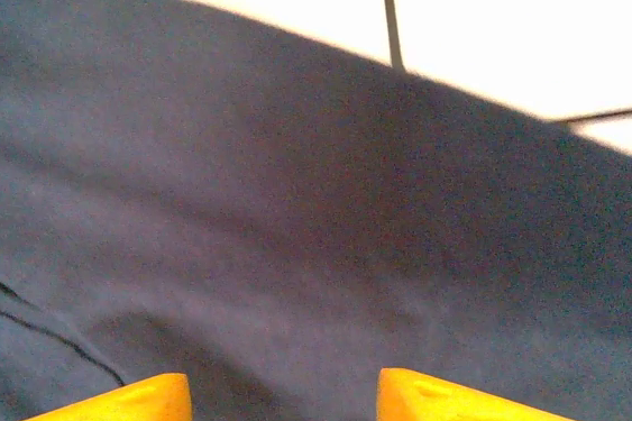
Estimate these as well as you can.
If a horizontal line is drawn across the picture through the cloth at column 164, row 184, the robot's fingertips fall below it.
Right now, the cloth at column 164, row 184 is 9.1 centimeters from the gripper tips.
